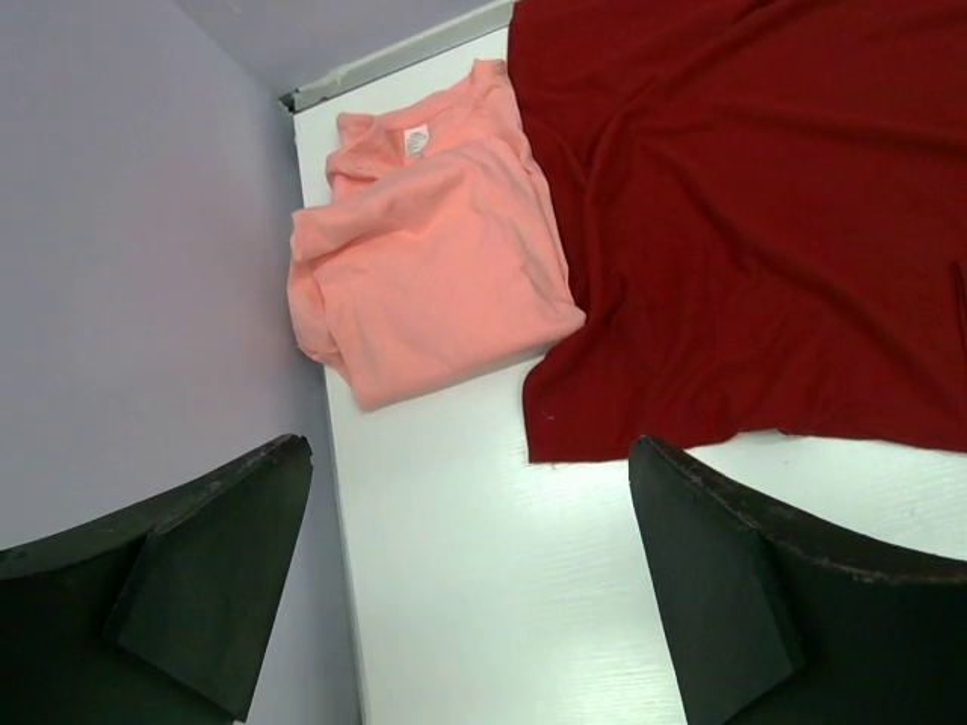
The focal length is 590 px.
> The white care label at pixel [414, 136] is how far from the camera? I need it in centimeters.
The depth is 57.3 cm.
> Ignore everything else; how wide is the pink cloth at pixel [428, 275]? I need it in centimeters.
roughly 24.5 cm
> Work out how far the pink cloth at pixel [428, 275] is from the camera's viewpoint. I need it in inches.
Maybe 19.7 in.
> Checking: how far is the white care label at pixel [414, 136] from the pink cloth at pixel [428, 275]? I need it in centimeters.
Just about 16.5 cm.
